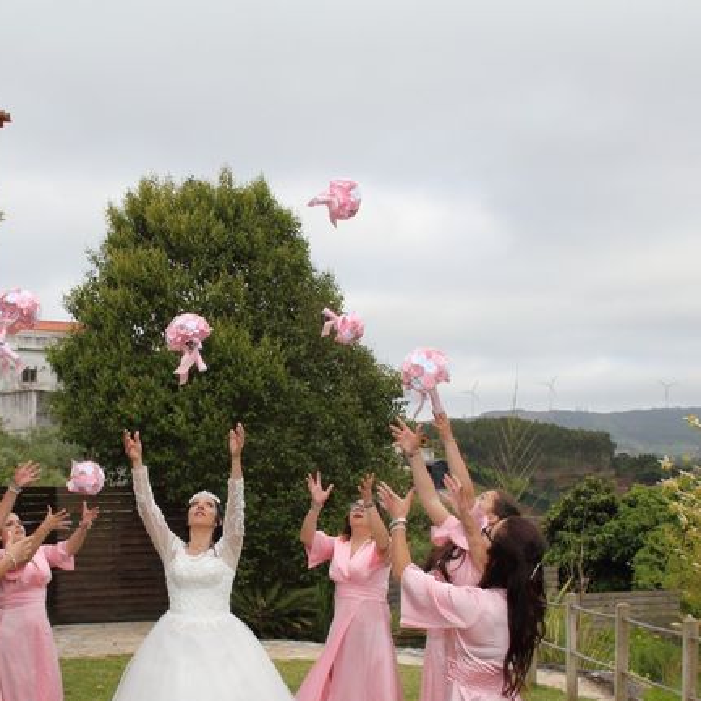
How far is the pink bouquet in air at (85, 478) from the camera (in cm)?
1034.4
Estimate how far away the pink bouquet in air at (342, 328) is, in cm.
913.3
